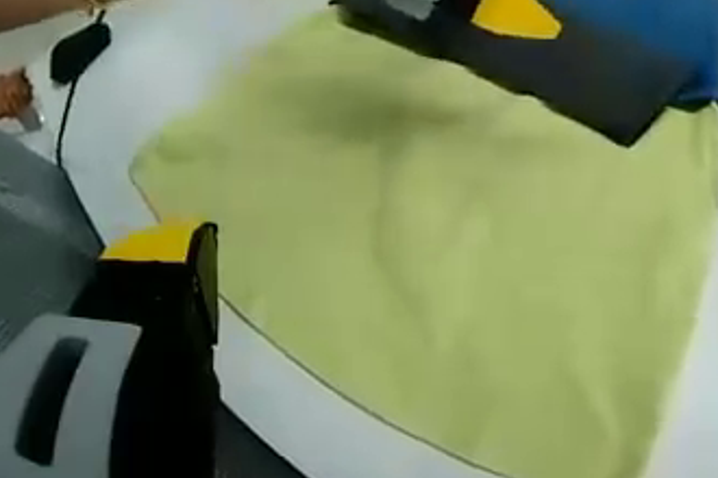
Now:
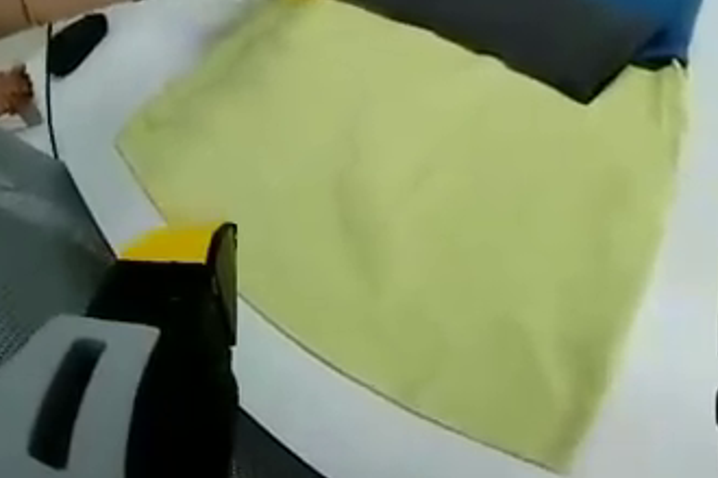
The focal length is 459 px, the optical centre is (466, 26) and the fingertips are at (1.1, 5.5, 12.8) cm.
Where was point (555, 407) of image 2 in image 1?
[609, 449]
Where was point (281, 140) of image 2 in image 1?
[303, 169]
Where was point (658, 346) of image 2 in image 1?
[700, 383]
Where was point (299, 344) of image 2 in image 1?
[343, 396]
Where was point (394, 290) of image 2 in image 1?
[441, 336]
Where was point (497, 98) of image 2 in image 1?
[536, 139]
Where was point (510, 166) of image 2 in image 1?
[549, 206]
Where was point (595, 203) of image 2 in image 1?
[635, 243]
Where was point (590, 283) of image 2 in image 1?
[640, 327]
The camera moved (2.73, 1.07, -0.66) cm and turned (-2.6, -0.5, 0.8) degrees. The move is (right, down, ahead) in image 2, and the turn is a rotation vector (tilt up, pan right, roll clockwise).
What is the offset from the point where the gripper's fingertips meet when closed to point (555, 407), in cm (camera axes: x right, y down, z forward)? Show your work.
Match in image 1: (609, 449)
Lens distortion: too large to triangulate
Depth ≈ 13.9 cm
Right of the camera ≈ 3.7 cm
Down from the camera ≈ 15.8 cm
From the fingertips = (right, down, depth) − fingertips = (3.7, 15.8, 13.9) − (1.1, 5.5, 12.8) = (2.6, 10.3, 1.1) cm
Is that point where the fingertips would close? no
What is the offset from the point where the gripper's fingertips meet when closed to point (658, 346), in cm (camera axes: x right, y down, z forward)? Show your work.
Match in image 1: (700, 383)
Lens distortion: too large to triangulate
Depth ≈ 15.2 cm
Right of the camera ≈ 8.4 cm
Down from the camera ≈ 14.1 cm
From the fingertips = (right, down, depth) − fingertips = (8.4, 14.1, 15.2) − (1.1, 5.5, 12.8) = (7.3, 8.6, 2.4) cm
Is that point where the fingertips would close? no
